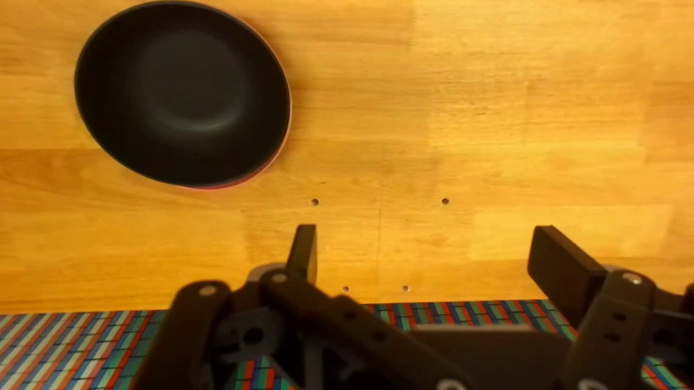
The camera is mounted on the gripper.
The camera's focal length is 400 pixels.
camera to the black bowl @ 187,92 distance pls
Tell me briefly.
41.1 centimetres.
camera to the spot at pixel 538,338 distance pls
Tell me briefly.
9.3 centimetres.
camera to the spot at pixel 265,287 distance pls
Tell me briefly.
11.0 centimetres.
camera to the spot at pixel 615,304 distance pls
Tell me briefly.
9.6 centimetres.
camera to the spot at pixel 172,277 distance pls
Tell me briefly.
50.6 centimetres.
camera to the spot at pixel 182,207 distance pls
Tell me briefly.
47.1 centimetres.
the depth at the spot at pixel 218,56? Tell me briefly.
The depth is 40.1 centimetres.
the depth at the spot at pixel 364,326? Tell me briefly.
The depth is 8.7 centimetres.
